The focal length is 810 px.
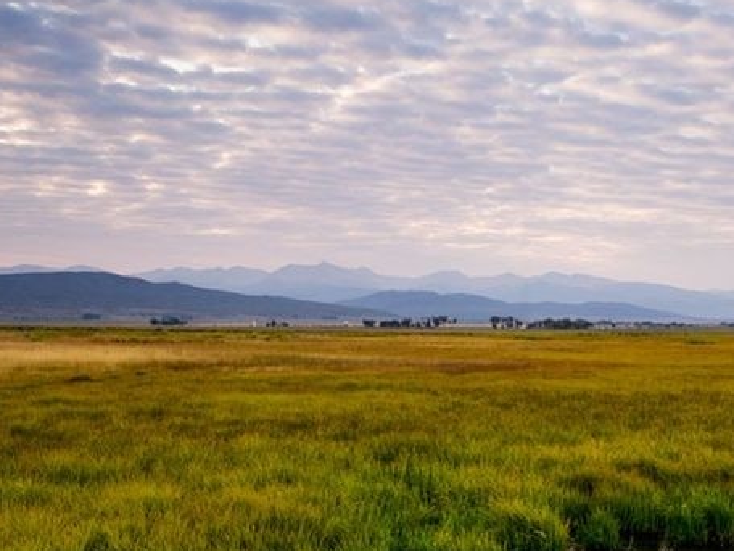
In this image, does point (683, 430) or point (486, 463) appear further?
point (683, 430)

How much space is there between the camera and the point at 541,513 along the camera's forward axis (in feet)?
48.3

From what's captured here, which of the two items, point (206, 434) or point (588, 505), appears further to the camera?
point (206, 434)

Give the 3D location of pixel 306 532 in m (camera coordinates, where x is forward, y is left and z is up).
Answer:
(14.36, 0.93, -4.41)

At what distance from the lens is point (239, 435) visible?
24.0 meters

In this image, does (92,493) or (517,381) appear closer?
(92,493)

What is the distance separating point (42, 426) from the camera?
26.0 metres

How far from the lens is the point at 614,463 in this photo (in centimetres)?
1893

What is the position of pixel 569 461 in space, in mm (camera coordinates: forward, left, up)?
(19156, -4921, -4520)

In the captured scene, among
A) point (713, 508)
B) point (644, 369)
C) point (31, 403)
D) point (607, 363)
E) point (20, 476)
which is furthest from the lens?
point (607, 363)

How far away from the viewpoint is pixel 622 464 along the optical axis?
62.1ft

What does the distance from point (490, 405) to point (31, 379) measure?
23.3m

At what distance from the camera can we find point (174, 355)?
204 ft

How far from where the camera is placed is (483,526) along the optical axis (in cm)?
1447

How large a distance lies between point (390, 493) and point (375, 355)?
52.6 m

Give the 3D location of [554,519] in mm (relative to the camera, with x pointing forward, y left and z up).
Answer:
(14589, -3471, -4485)

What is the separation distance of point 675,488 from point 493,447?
5.36m

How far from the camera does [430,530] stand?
14302mm

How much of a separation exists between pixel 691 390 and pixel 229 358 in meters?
35.5

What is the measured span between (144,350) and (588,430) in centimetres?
5068

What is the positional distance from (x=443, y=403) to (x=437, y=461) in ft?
39.2

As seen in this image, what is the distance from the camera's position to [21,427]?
2571 cm

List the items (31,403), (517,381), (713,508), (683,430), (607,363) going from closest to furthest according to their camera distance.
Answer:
(713,508) < (683,430) < (31,403) < (517,381) < (607,363)
